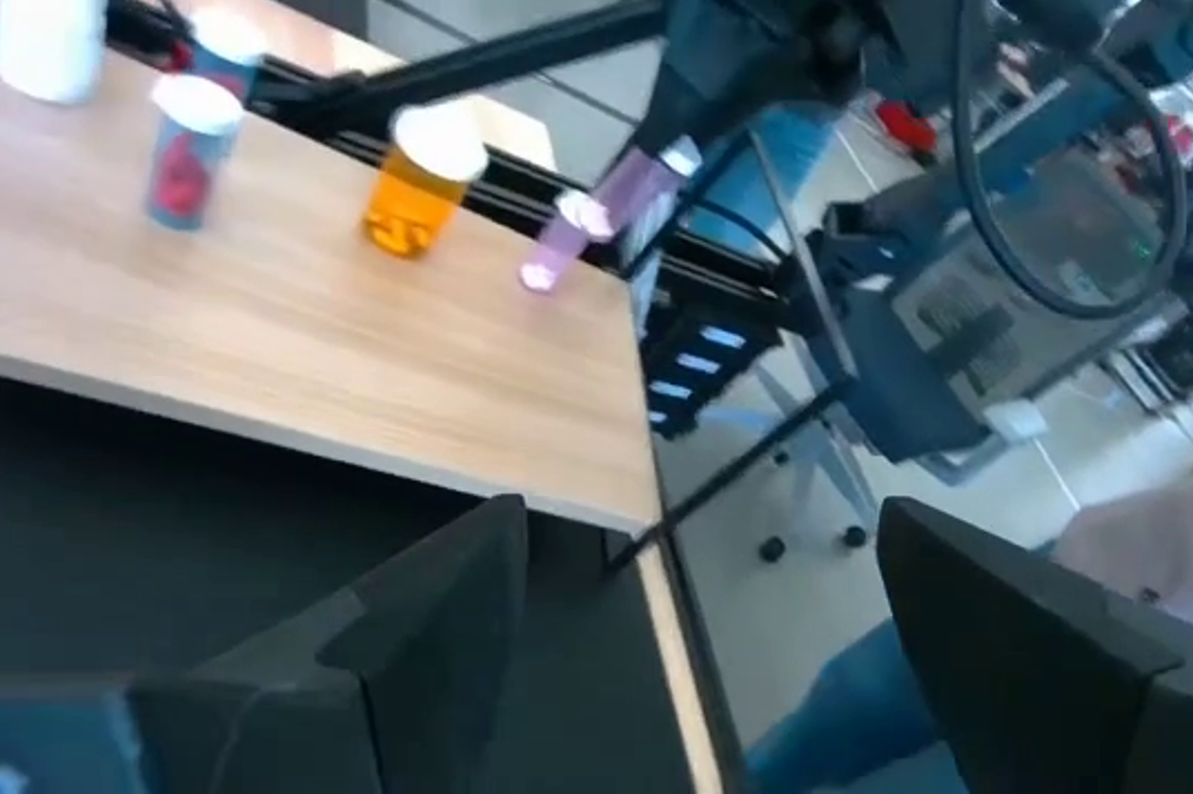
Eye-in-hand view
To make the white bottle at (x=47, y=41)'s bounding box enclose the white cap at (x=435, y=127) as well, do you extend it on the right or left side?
right
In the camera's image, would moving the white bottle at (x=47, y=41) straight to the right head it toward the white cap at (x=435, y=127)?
yes
